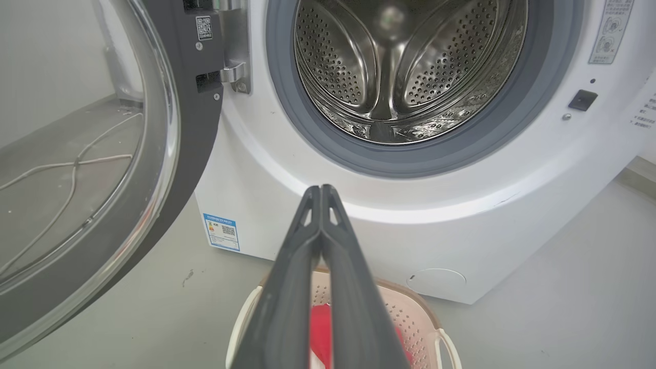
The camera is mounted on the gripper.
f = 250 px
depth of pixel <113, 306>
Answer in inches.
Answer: 19in
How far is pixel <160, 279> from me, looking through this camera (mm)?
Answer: 541mm
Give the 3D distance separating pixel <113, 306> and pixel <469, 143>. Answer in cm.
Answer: 70cm
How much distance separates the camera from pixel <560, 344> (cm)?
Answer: 52cm
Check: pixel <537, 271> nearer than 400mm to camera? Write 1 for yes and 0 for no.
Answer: 0
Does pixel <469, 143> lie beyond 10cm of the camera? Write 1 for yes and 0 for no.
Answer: 1
